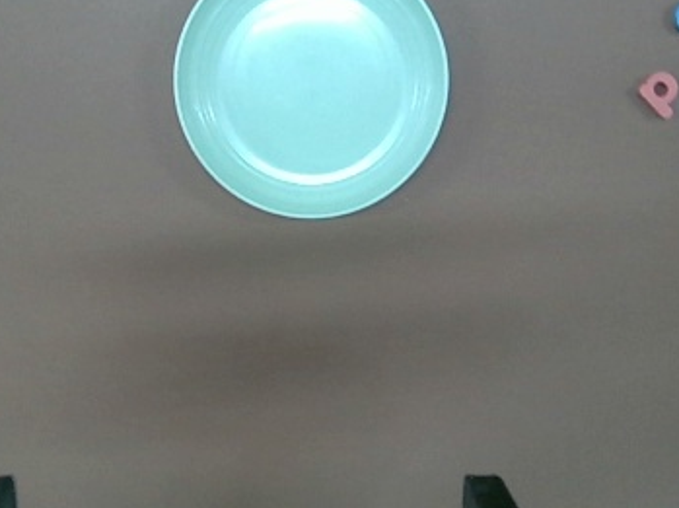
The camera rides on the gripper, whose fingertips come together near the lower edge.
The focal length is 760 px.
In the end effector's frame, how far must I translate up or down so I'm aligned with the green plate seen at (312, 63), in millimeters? Move the gripper 133 mm up.
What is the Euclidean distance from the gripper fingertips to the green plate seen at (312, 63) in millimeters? It measures 429 mm.
